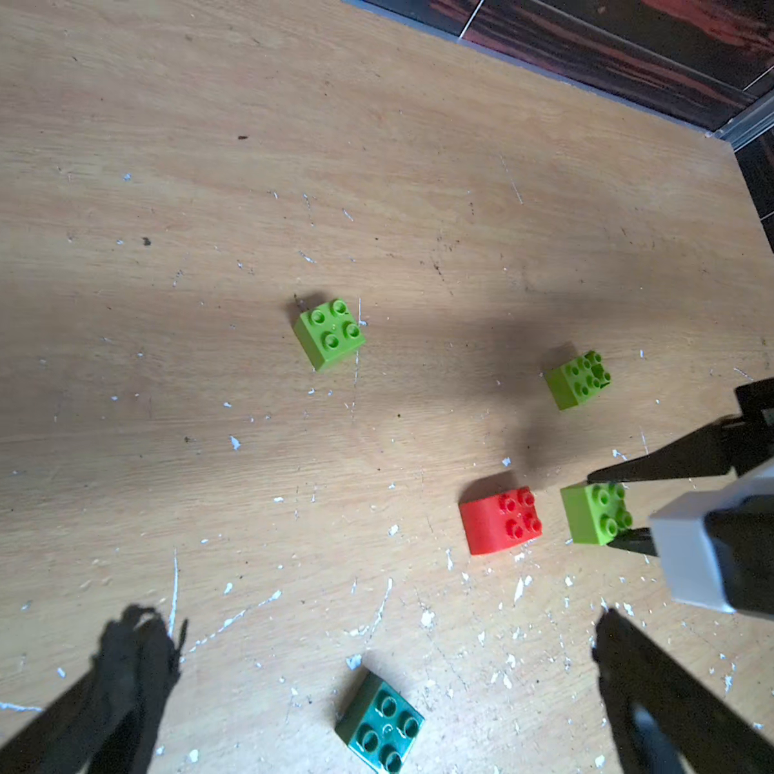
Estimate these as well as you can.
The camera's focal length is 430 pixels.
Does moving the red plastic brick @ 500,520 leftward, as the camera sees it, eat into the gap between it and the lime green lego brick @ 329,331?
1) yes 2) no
1)
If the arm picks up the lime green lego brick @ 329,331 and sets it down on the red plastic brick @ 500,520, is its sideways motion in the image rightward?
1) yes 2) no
1)
